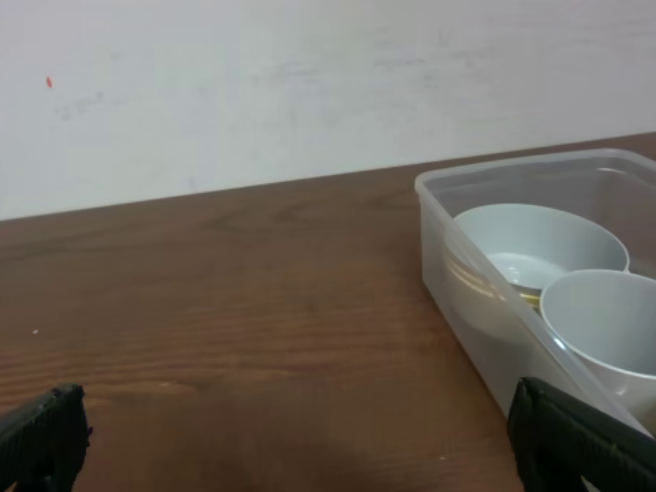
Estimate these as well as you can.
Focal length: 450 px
**Can you tell me which is farther away, the spot at pixel column 10, row 131 or the spot at pixel column 626, row 436?**
spot at pixel column 10, row 131

**Can you tell me which is farther away, the spot at pixel column 135, row 56 or the spot at pixel column 515, row 115?**
spot at pixel column 515, row 115

**Can you tell me which is farther away, the spot at pixel column 129, row 416 or the spot at pixel column 105, row 320?**
spot at pixel column 105, row 320

**Where along the depth axis is the spot at pixel column 532, row 284, counting from the camera in cm? No need to be exact.**
37

**Find the real distance, not the image one, between the spot at pixel column 626, row 436 and the spot at pixel column 10, row 131. (in cm) No need to be exact.**
65

